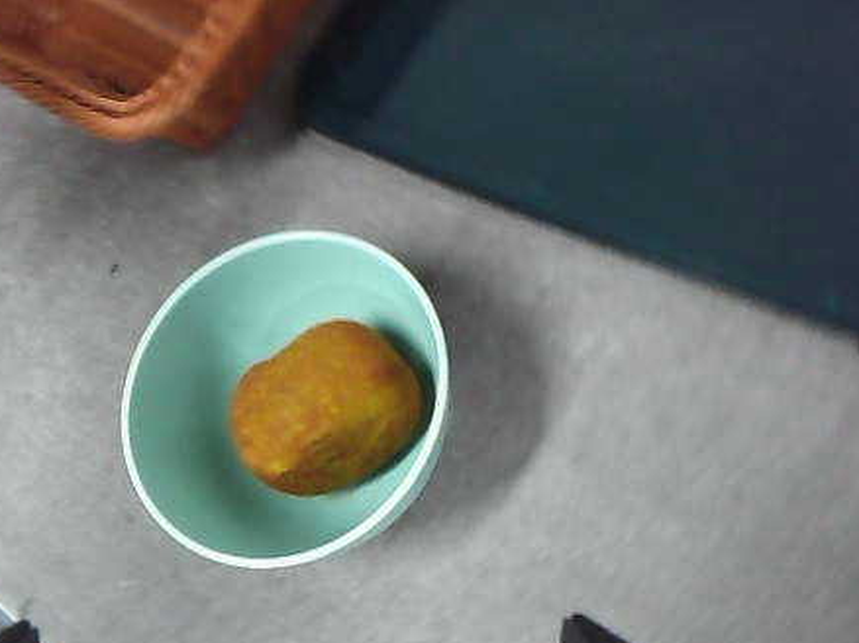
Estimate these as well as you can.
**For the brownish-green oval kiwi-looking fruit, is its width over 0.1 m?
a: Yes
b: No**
b

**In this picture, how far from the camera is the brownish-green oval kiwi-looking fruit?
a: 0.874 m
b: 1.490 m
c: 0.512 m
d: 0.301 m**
d

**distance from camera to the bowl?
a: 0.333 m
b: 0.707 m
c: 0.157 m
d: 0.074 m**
a

